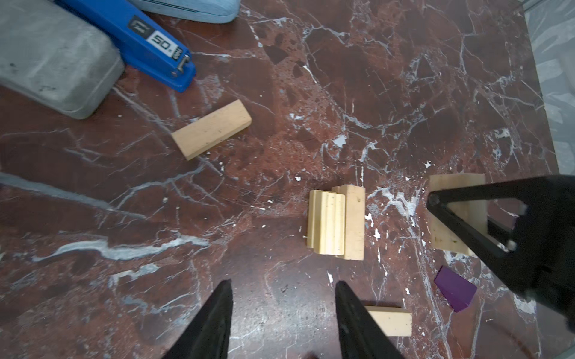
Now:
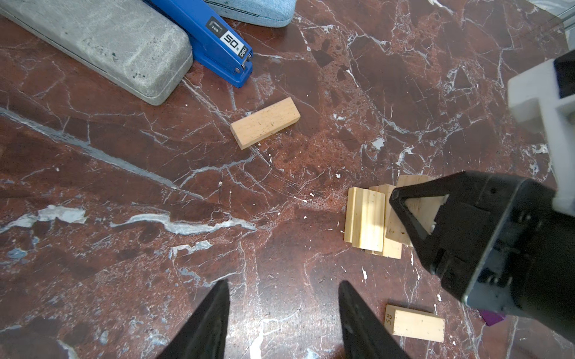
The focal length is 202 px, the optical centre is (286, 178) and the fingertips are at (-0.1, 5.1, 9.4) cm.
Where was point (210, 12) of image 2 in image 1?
[132, 11]
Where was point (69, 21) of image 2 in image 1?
out of view
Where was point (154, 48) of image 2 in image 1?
[65, 54]
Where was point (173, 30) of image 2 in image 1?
[89, 33]
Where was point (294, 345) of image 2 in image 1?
out of view
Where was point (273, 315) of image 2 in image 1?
[233, 333]
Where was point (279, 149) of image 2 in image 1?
[231, 156]
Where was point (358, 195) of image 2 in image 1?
[318, 199]
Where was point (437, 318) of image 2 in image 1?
[404, 313]
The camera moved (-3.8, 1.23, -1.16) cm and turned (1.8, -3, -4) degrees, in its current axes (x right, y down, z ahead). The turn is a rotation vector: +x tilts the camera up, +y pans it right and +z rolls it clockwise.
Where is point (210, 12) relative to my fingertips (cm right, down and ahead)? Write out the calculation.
In image 1: (132, 11)
Lens distortion: small
Without the rotation = (132, 11) rotated by (-1.8, 3, 4) degrees = (163, 18)
Shift in x = 163 - 210 = -47 px
Pixels from centre = 163 - 286 = -123 px
Depth = (focal length · move right - pixels from centre · move ahead) / shift = (202 · (-3.8) - (-123) · (-1.16)) / (-47) = (-767.6 - 142.68) / (-47) = -910.28 / (-47) = 19.4 cm
Right of the camera ≈ -7.3 cm
Down from the camera ≈ -15.0 cm
Offset = (right, down, depth) - fingertips = (-7.3, -15.0, 19.4) - (-0.1, 5.1, 9.4) = (-7.2, -20.1, 10.0) cm
If I closed now, would that point be between the fingertips? no
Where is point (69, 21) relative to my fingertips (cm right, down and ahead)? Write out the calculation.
In image 1: out of view, so can't triangulate
Depth ≈ 16.1 cm
Right of the camera ≈ -17.3 cm
Down from the camera ≈ -11.8 cm
Offset = (right, down, depth) - fingertips = (-17.3, -11.8, 16.1) - (-0.1, 5.1, 9.4) = (-17.2, -16.9, 6.7) cm
If I closed now, would that point be between the fingertips? no
